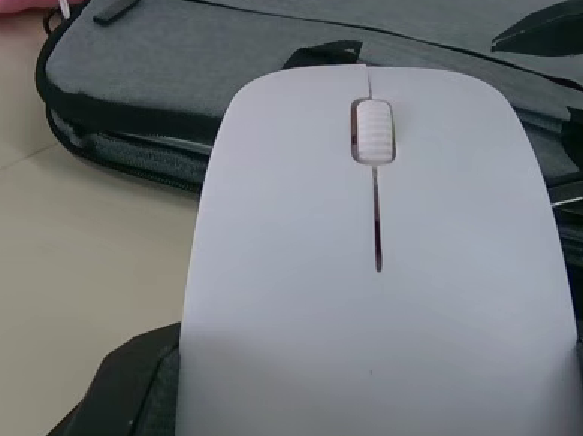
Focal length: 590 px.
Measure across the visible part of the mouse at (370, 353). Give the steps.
Actual size ≈ 5.3 cm
Opposite edges: (181, 353), (574, 353)
Size in the image = 574 − 181 = 393 px
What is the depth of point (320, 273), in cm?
8.0
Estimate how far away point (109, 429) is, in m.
0.062
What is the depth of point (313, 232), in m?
0.083
